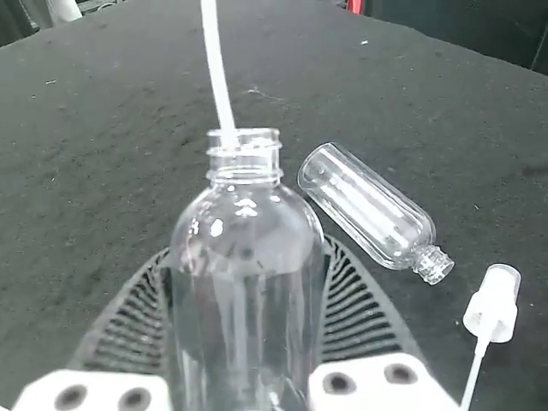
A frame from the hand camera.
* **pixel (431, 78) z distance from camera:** 0.382 meters
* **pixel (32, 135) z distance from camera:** 0.365 meters
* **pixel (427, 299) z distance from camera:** 0.229 meters
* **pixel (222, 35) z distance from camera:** 0.478 meters
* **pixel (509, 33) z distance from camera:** 0.706 meters
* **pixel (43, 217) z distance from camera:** 0.292 meters
